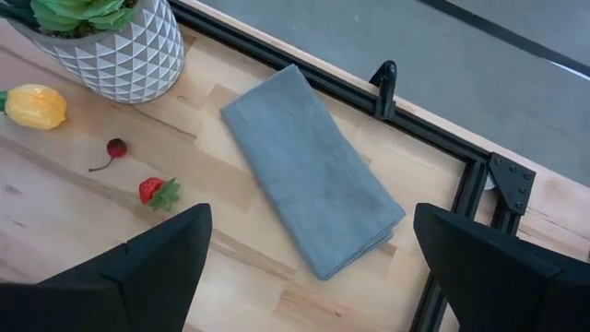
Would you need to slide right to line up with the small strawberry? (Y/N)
N
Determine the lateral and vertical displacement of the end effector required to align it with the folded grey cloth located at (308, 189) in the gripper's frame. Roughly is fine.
1 centimetre right; 10 centimetres down
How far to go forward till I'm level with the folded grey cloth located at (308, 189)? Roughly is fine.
23 centimetres
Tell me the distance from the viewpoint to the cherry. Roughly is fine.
34 centimetres
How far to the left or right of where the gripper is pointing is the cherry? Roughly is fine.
22 centimetres left
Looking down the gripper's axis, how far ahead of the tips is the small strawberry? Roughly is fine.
20 centimetres
